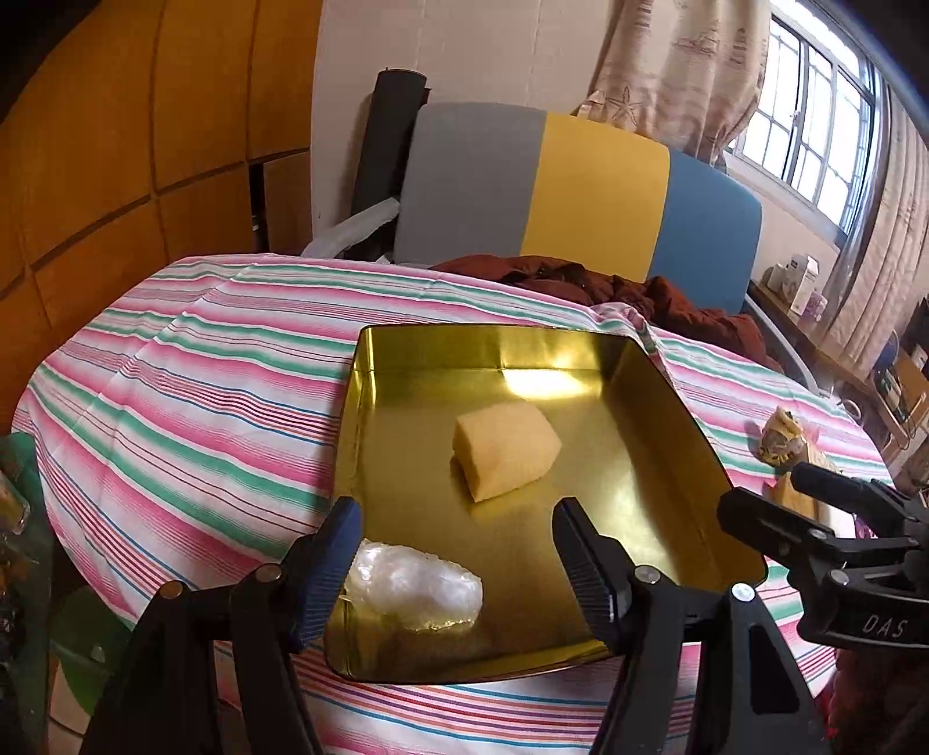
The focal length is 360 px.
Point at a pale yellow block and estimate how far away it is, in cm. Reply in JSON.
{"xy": [504, 446], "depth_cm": 23.6}
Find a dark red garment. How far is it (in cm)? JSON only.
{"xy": [659, 302], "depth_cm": 72.8}
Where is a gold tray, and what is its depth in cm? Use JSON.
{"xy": [637, 460], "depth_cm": 28.6}
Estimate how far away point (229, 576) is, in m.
0.176
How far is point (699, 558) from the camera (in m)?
0.216
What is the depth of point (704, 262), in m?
0.813
